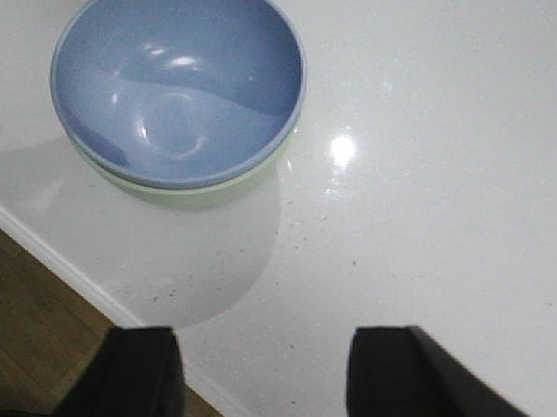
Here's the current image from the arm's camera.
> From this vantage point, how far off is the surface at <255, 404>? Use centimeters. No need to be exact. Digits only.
31
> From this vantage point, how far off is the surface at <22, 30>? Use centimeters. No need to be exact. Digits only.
41
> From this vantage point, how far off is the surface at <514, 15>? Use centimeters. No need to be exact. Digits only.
44
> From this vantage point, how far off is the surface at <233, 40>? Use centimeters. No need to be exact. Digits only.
36
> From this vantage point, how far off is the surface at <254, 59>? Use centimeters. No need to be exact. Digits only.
36
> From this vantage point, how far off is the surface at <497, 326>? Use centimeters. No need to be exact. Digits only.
33
